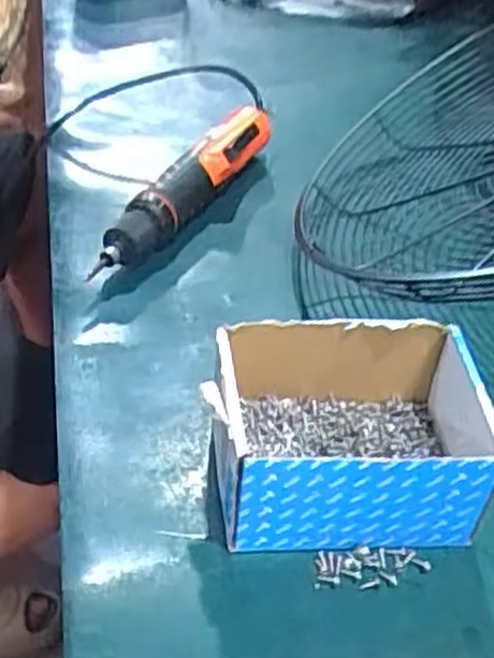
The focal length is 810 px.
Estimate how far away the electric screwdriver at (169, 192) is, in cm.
65.3
